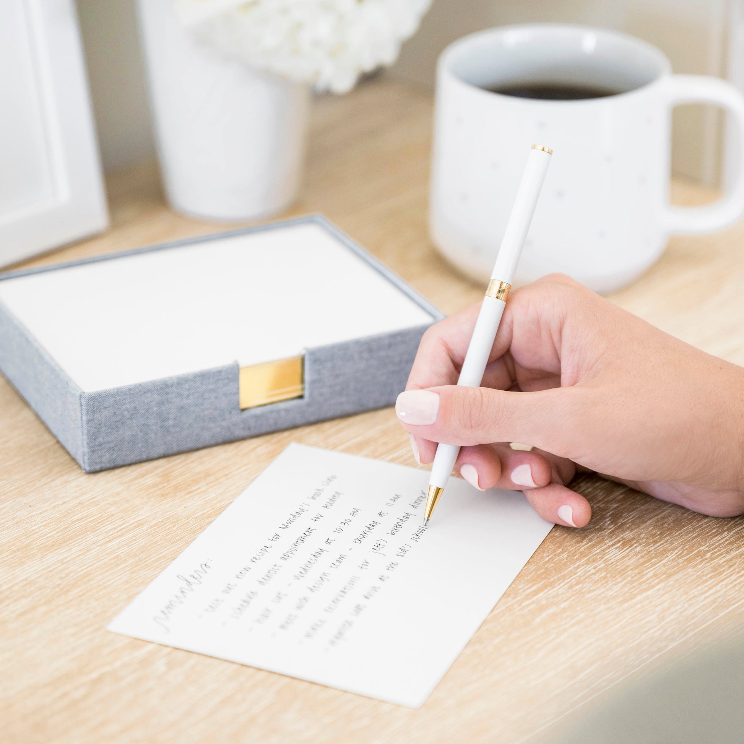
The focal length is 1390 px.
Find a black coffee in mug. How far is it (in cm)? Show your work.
Pixel: (552, 91)
Endpoints: (483, 88), (622, 91)
Apparent span = sqrt((622 - 483)**2 + (91 - 88)**2) = 139 px
Physical span ~ 5.9 cm
Depth = focal length * physical span / apparent span = 1390 * 5.9 / 139 = 59.0 cm
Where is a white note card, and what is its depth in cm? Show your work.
Pixel: (343, 575)
Endpoints: (111, 622), (542, 539)
Apparent span = sqrt((542 - 111)**2 + (622 - 539)**2) = 439 px
Physical span ~ 13.7 cm
Depth = focal length * physical span / apparent span = 1390 * 13.7 / 439 = 43.4 cm
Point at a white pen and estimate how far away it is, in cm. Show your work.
Pixel: (492, 305)
Endpoints: (423, 522), (542, 147)
Apparent span = sqrt((542 - 423)**2 + (522 - 147)**2) = 393 px
Physical span ~ 13.0 cm
Depth = focal length * physical span / apparent span = 1390 * 13.0 / 393 = 46.0 cm
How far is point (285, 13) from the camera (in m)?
0.557
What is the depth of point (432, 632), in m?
0.413
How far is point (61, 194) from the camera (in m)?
0.611
